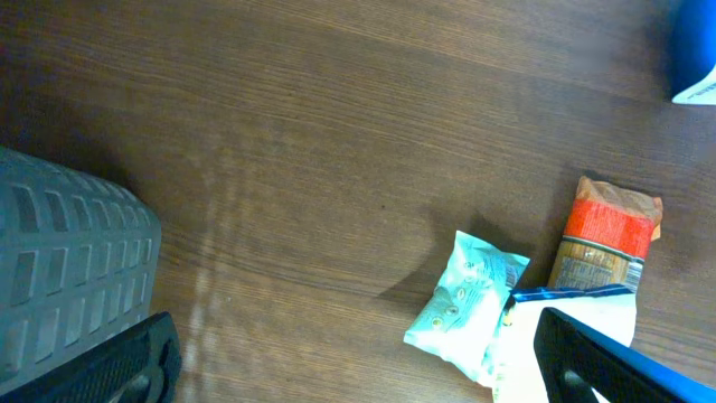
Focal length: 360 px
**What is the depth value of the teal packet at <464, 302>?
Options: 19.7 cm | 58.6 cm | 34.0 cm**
34.0 cm

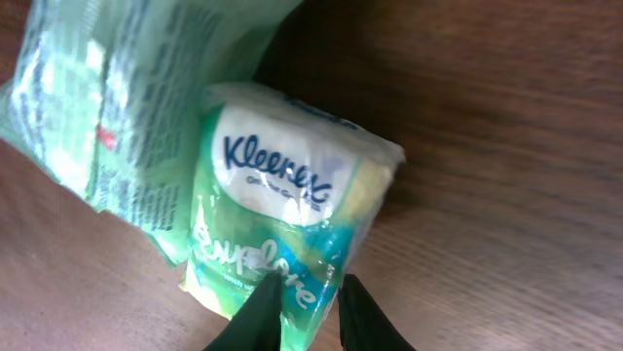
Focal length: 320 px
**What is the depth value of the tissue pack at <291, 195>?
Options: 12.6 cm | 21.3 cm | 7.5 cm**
7.5 cm

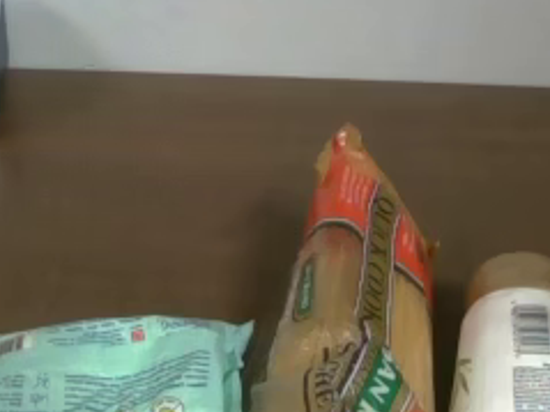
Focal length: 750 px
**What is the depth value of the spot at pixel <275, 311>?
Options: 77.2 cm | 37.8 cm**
37.8 cm

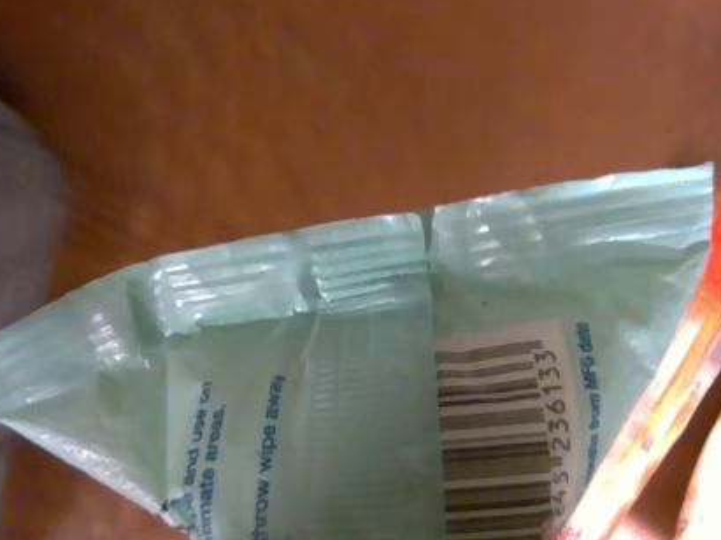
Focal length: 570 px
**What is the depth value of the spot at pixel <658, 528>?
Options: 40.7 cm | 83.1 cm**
40.7 cm

